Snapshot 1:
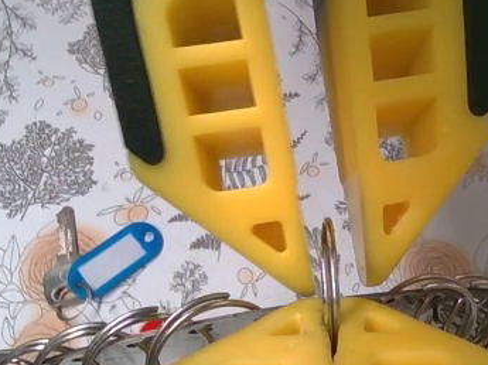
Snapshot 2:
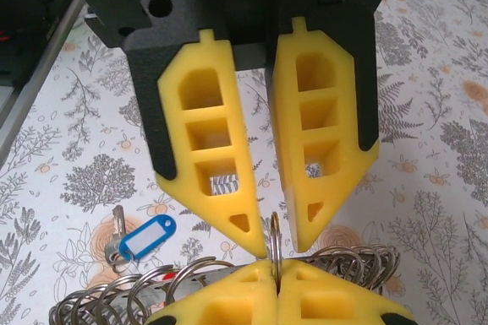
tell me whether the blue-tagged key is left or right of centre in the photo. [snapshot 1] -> Left
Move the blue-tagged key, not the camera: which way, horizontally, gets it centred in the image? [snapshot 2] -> Right
